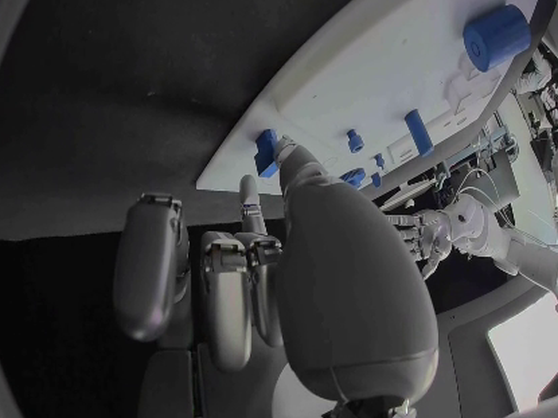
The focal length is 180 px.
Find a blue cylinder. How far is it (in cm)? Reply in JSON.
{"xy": [421, 137], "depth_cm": 14.1}
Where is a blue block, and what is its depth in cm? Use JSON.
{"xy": [266, 141], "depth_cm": 13.0}
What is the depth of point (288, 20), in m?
0.072
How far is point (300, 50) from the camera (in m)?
0.087
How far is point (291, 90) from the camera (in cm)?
9.4
